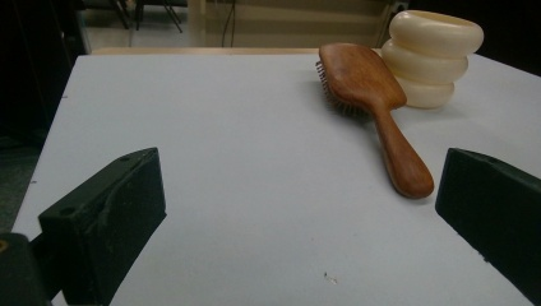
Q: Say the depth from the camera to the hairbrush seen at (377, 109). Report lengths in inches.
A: Depth: 10.7 inches.
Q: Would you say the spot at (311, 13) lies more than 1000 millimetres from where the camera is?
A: Yes.
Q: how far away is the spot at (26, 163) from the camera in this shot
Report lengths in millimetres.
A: Approximately 1095 millimetres.
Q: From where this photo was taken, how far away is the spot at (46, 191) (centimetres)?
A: Its depth is about 17.7 centimetres.
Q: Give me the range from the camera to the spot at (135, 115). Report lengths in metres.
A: The spot at (135, 115) sits about 0.259 metres away.
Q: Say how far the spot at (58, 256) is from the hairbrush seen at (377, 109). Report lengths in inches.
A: Somewhere around 10.6 inches.
